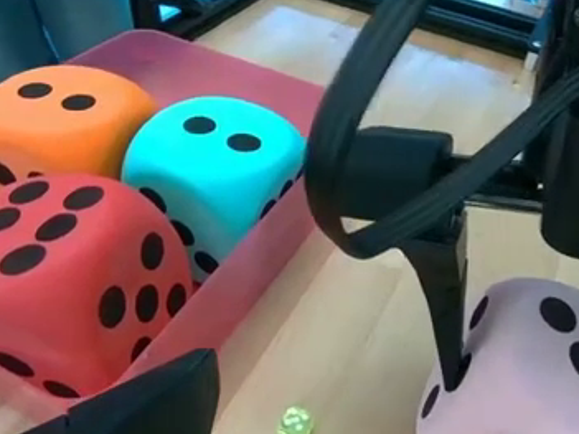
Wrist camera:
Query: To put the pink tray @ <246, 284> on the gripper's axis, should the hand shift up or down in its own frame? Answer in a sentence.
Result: Move down.
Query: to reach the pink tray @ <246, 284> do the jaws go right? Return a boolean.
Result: False
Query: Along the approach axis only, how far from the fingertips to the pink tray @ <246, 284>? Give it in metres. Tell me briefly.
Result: Estimated 0.170 m.
